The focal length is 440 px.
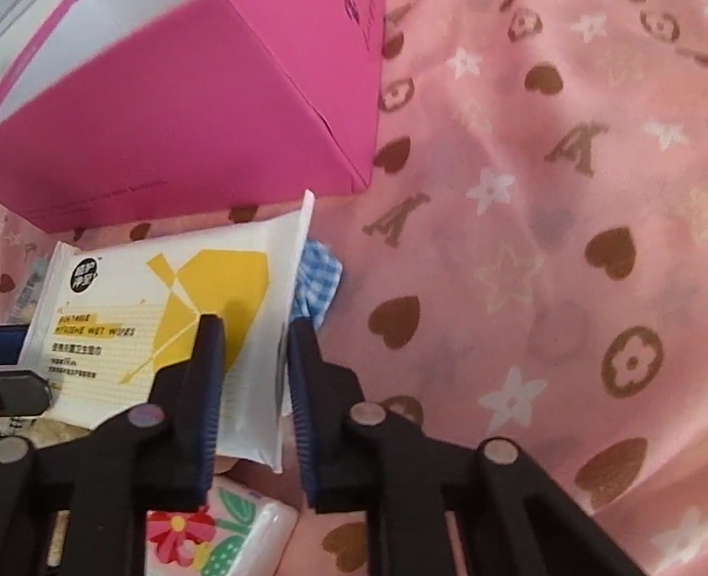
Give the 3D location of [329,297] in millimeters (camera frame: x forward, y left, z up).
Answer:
(161, 9, -3)

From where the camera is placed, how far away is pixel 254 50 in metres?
0.115

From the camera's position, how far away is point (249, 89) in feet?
0.430

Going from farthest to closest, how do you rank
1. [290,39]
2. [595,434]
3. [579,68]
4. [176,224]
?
[176,224], [579,68], [290,39], [595,434]

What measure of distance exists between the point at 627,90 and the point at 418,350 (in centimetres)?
13.0

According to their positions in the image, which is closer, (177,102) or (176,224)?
(177,102)

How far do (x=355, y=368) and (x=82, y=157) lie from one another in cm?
16.1

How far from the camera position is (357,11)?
0.606ft

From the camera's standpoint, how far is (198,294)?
0.439 ft

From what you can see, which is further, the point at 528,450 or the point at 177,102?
the point at 177,102

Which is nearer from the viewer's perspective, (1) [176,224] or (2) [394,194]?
(2) [394,194]

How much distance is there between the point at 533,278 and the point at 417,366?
0.152 feet

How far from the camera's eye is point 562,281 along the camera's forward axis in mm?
131

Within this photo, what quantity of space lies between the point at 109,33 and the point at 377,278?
15.46 inches

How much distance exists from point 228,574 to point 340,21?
20.6cm

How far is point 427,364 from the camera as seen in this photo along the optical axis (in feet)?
0.456

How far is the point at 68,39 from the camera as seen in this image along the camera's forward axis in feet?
0.977

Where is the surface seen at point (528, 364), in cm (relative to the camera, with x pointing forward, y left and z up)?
(12.5, -5.3, -2.4)

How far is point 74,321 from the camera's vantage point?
5.59 inches

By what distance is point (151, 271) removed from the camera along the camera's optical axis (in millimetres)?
141

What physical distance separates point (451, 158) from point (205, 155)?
101 mm

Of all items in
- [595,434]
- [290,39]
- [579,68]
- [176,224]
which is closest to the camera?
[595,434]

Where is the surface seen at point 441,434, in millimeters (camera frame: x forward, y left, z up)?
(127, -27, -44)
